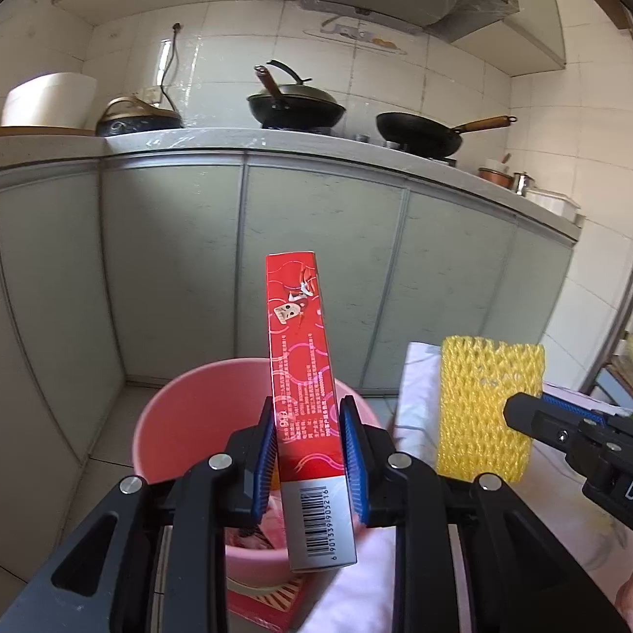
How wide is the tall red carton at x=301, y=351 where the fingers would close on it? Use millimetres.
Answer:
23 mm or so.
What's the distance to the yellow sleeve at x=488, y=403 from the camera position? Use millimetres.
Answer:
Approximately 130 mm.
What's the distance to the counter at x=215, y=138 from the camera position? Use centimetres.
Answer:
Roughly 54.3 cm.
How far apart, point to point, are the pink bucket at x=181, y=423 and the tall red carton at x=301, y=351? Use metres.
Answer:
I get 0.233 m.
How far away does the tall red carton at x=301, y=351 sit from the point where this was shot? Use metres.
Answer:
Around 0.116 m.
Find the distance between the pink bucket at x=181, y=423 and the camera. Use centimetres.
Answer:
28.6 cm or so.
